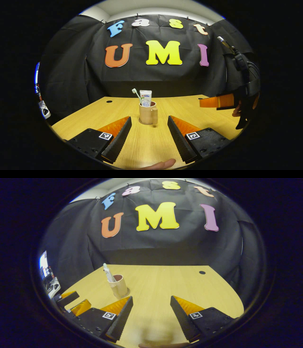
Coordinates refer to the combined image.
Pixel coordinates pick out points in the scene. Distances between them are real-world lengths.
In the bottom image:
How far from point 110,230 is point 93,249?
37.0 cm

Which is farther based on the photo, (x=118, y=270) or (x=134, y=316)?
(x=118, y=270)

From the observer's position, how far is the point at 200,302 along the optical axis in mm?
231

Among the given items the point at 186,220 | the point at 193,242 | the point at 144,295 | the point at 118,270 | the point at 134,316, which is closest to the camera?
the point at 134,316

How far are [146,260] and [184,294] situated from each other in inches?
17.32

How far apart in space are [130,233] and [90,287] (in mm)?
552

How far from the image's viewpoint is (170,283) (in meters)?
0.39

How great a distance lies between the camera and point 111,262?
2.337ft

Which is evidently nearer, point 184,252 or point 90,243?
point 184,252

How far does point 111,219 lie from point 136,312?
0.83m

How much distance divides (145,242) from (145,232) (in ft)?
0.29

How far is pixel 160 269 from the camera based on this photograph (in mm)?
570

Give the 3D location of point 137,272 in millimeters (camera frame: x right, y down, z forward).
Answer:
(-103, 65, 533)

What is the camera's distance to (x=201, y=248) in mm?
487

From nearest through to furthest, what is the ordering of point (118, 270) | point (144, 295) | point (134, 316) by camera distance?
point (134, 316)
point (144, 295)
point (118, 270)

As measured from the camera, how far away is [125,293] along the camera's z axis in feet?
1.00

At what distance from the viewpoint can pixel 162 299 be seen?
0.29 metres

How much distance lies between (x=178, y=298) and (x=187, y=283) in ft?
0.97

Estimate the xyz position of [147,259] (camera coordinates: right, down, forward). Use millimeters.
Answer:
(-36, -54, 632)

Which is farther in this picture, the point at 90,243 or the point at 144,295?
the point at 90,243

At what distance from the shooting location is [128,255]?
0.64 m

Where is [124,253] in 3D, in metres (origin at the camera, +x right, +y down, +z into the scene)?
(-0.248, -0.118, 0.639)

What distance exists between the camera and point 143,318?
0.20 metres
